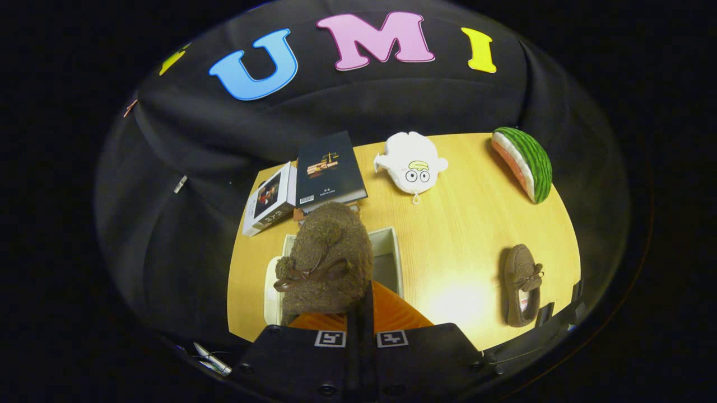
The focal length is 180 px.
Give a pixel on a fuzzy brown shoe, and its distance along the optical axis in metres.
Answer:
(325, 257), 0.130 metres

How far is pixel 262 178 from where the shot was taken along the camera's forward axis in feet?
2.298

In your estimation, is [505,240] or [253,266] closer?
[505,240]

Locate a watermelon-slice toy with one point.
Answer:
(524,162)

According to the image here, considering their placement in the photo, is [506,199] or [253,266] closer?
[506,199]

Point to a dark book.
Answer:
(329, 168)

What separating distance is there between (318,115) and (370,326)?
0.713 m

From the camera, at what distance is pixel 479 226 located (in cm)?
39.7

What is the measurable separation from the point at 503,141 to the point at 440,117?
33.4 centimetres

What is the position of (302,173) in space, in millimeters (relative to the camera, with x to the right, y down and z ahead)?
(-163, -108, 461)

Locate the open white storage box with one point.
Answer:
[389, 252]

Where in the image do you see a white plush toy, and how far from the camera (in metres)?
(411, 164), 0.427 metres

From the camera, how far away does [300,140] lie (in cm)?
66.6

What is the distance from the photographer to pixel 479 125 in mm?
680

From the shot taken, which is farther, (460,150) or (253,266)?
(460,150)

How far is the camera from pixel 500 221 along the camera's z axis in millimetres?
387

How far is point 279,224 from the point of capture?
20.95 inches

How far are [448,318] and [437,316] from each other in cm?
2.6

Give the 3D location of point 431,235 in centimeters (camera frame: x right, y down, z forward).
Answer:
(16.5, 7.4, 42.1)

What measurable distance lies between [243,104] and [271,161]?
32.9 cm

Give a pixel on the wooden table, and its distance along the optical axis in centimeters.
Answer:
(459,235), 40.2 centimeters

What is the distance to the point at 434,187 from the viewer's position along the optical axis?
49.5 centimetres

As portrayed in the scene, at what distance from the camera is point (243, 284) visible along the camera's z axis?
439 millimetres
